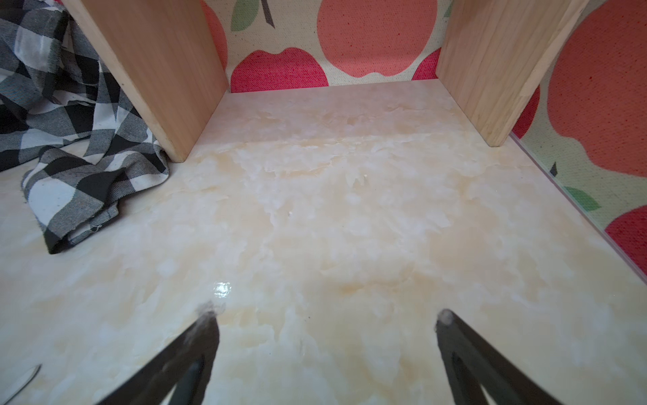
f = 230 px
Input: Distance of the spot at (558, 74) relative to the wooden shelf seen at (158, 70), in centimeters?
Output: ~49.3 centimeters
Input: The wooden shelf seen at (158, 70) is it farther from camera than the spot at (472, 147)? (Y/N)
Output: N
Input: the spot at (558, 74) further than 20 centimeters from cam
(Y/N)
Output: Y
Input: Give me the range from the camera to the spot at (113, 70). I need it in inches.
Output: 8.1 inches.
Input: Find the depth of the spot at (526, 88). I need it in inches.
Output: Around 9.5 inches.
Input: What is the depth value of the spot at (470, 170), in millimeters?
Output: Depth: 267 millimeters.
